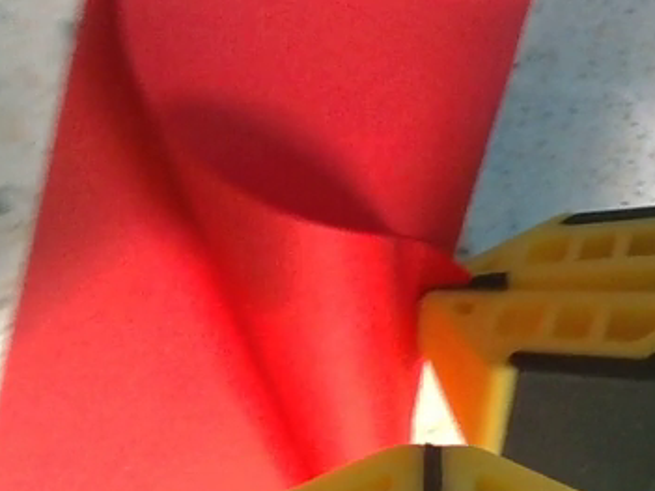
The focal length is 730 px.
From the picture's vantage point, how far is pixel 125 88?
114mm

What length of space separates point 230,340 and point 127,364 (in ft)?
0.065

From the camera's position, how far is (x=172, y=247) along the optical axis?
126 millimetres

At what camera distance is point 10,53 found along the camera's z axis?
4.03 inches

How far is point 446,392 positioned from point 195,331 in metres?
0.061

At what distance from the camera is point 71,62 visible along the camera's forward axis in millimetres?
108

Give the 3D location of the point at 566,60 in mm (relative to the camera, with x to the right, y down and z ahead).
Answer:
(65, -51, 191)

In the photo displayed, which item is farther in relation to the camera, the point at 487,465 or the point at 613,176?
the point at 613,176

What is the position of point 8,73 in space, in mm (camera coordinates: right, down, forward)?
(-43, -23, 103)

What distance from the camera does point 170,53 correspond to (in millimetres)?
118

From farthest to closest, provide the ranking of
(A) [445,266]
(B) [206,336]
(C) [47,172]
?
(A) [445,266], (B) [206,336], (C) [47,172]

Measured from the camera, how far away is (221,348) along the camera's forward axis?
0.137m

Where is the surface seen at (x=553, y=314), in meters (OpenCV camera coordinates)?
(0.046, 0.014, 0.143)

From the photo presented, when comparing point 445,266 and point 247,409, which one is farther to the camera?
point 445,266

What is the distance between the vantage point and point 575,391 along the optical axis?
12.8cm

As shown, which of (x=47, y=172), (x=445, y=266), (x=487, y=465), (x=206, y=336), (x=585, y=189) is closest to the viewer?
(x=487, y=465)

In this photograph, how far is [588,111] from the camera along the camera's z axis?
20.4 centimetres

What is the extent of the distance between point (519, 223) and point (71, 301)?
12.0 centimetres

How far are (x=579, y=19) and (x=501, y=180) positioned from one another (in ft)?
0.170

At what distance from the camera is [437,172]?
0.544 ft

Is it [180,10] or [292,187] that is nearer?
[180,10]

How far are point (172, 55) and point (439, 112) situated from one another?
66 millimetres
